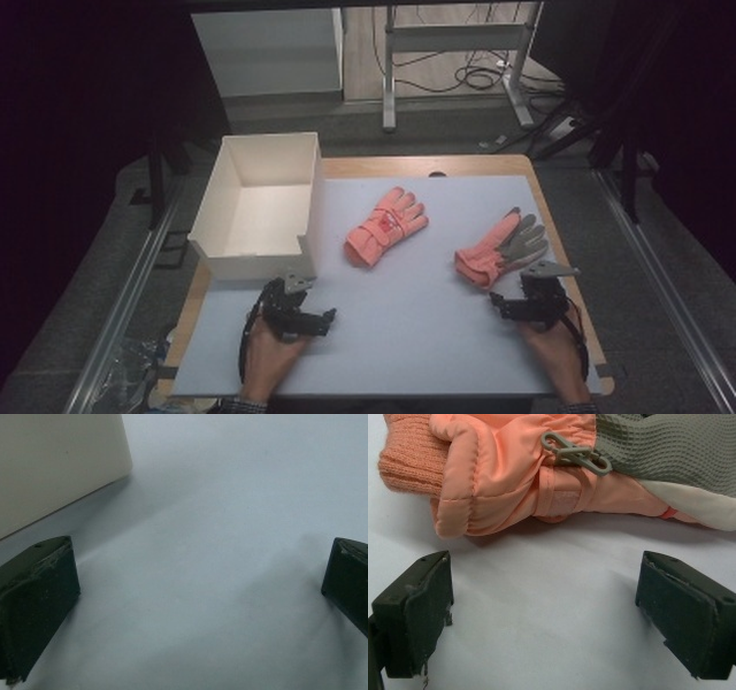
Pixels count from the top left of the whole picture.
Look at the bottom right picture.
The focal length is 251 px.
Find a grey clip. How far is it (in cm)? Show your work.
Location: (575, 453)
Opposite edges: (542, 443), (608, 472)
Apparent span = √((608 - 542)² + (472 - 443)²) = 72 px
True span ≈ 2.7 cm
Depth = focal length × true span / apparent span = 251 × 2.7 / 72 = 9.4 cm
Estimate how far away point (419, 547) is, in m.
0.12
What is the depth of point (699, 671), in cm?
6.3
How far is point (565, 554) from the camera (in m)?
0.12
